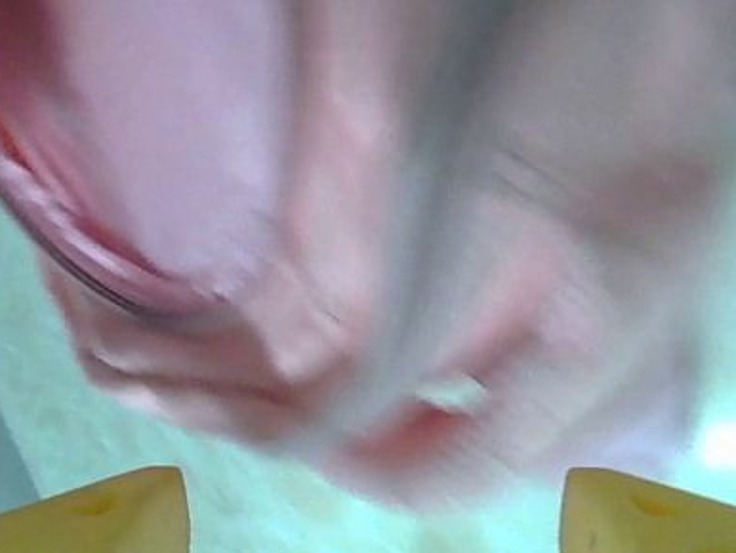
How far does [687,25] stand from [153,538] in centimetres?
14.2

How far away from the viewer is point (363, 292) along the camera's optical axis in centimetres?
20.4

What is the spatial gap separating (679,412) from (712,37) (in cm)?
9.4

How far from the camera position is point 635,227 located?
18.2 centimetres

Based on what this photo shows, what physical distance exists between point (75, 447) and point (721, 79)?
0.548 m

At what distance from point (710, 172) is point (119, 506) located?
140 millimetres

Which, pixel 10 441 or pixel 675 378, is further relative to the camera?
pixel 10 441

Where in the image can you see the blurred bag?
(389, 138)

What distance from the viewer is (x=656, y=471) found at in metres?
0.206

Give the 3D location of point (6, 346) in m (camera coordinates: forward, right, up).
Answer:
(0.623, -0.298, -0.057)

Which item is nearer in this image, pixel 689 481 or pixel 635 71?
pixel 635 71

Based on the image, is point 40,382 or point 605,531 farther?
point 40,382

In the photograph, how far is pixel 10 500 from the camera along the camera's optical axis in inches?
29.40

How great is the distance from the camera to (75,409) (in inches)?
21.57

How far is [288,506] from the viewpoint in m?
0.366

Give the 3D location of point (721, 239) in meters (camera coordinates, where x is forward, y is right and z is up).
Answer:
(0.168, 0.080, 0.008)

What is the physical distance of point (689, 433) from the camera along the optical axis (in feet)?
0.637

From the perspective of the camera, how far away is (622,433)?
8.23 inches
